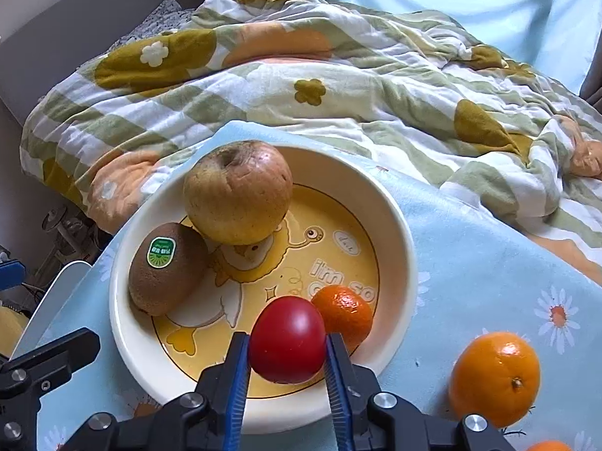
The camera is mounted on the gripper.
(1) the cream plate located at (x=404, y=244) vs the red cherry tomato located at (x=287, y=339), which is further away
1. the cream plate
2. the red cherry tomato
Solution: 1
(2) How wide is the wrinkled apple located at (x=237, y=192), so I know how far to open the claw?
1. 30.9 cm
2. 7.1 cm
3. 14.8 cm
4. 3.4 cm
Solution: 2
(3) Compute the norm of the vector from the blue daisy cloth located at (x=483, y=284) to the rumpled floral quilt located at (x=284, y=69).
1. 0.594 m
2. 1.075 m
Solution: 1
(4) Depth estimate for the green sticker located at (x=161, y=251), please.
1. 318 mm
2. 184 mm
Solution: 2
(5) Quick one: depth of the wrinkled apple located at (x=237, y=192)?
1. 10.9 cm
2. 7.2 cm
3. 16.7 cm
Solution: 3
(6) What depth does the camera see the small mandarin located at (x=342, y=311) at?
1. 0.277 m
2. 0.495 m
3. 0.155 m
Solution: 3
